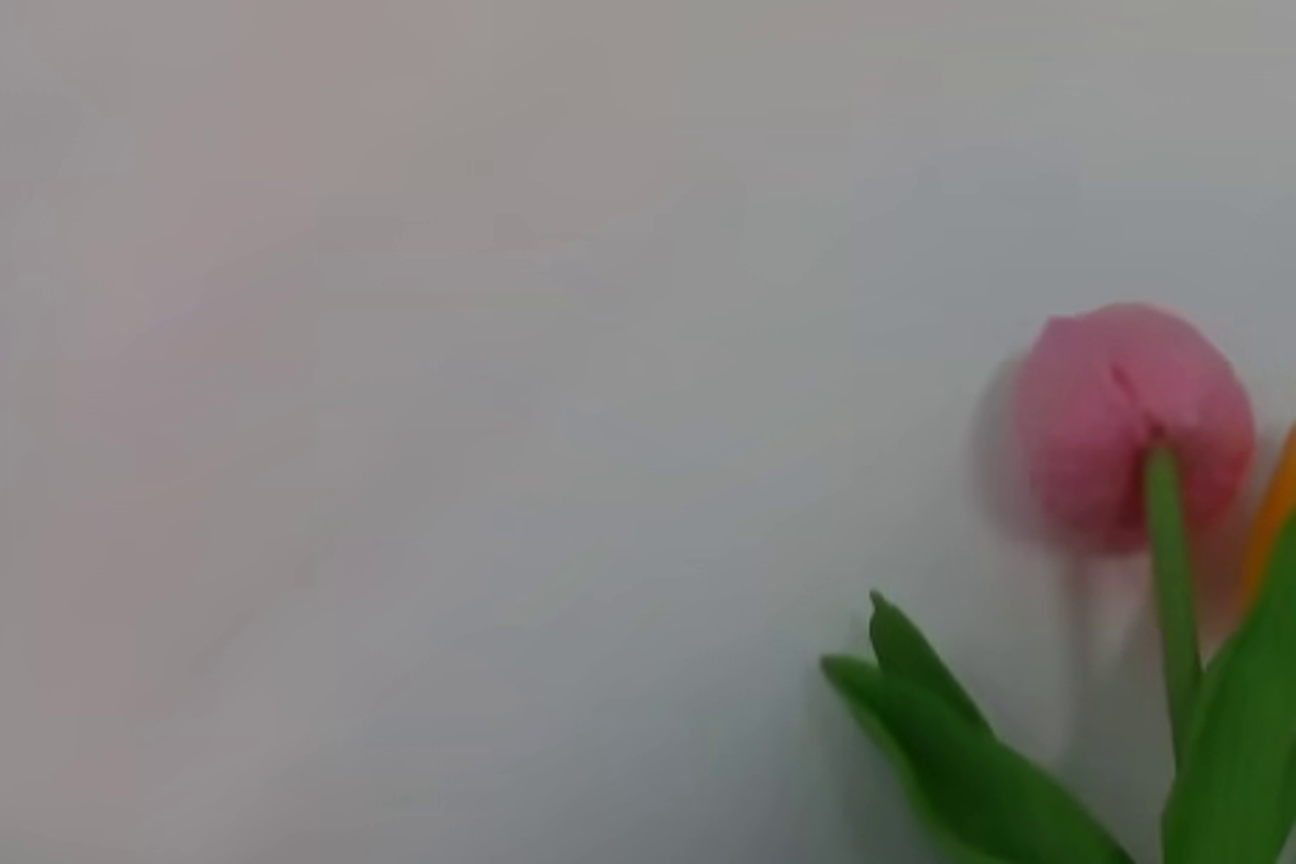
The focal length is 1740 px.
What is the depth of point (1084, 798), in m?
0.245
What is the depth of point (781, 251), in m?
0.273
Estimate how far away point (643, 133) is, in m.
0.279
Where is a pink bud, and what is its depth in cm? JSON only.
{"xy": [1117, 380], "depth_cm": 24.2}
